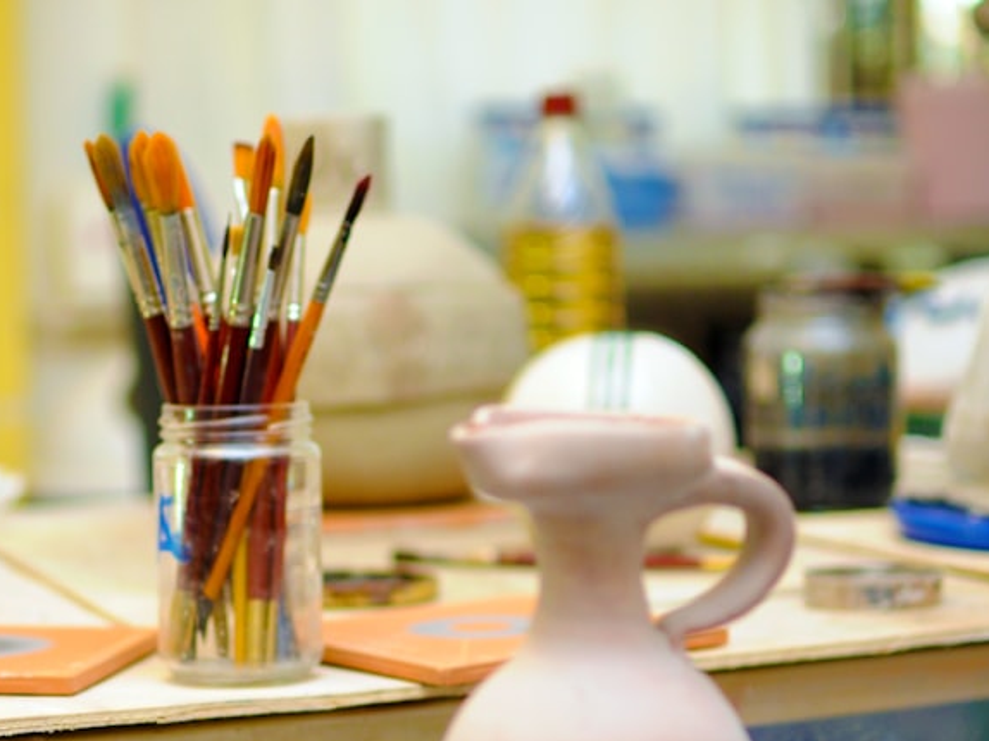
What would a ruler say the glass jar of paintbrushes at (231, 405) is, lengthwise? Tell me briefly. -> It comes to about 0.26 meters.
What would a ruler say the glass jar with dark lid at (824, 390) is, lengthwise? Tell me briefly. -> It comes to about 0.16 meters.
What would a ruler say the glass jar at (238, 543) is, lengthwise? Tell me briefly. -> It comes to about 0.13 meters.
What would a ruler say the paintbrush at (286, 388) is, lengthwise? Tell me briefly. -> It comes to about 0.22 meters.
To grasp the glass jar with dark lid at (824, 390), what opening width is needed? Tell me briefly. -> Something like 0.10 meters.
